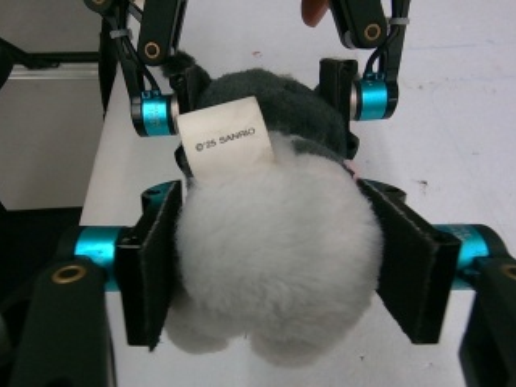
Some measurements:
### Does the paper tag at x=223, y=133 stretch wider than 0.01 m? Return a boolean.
True

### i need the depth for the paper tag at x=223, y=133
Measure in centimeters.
Roughly 9 cm.

